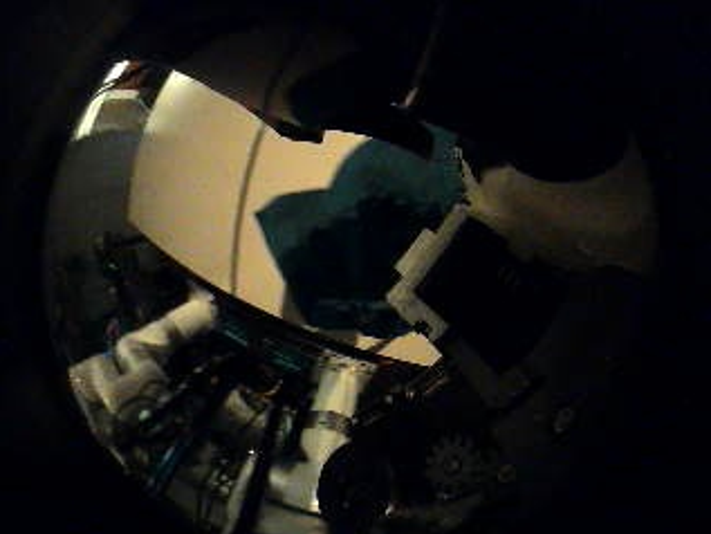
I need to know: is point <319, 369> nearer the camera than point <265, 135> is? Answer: no
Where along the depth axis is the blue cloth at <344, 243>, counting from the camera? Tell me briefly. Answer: Somewhere near 21.9 cm.
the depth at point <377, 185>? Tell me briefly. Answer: The camera is 19.6 cm from point <377, 185>.
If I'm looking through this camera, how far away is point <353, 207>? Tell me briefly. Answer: Approximately 20.0 cm.
